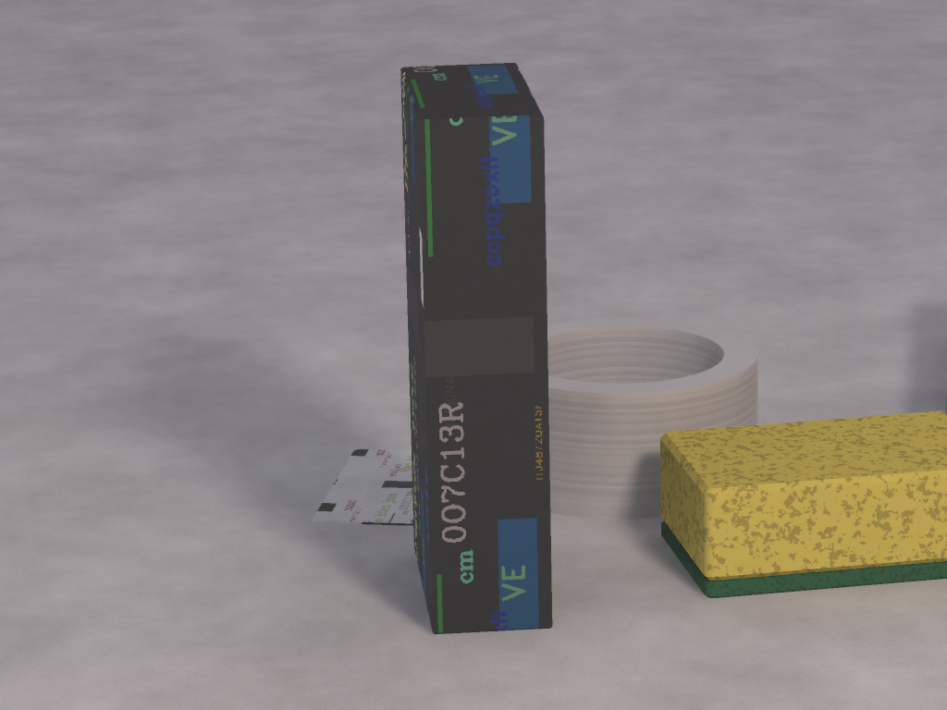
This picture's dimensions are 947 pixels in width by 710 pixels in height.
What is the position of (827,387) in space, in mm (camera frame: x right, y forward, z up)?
(144, 1410, -13)

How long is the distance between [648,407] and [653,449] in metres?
0.02

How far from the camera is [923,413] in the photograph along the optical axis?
1.24m

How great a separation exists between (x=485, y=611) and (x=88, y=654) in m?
0.13

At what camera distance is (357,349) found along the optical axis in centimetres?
147.9

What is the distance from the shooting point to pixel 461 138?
110.2 centimetres

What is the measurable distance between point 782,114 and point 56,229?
440 millimetres

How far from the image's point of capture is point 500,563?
1143 millimetres

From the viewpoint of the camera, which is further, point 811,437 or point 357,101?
point 357,101

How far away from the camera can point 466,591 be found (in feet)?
3.76

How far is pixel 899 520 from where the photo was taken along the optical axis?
1180 millimetres

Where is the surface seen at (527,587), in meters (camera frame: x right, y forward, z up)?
(0.018, 1.147, -0.077)

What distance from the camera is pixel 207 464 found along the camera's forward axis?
1331mm

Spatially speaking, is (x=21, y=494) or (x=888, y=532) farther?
(x=21, y=494)

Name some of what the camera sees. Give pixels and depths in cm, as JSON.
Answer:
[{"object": "sponge", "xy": [807, 503], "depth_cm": 117.2}]

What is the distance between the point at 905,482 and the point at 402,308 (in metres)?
0.41

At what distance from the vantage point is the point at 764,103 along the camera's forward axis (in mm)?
1942
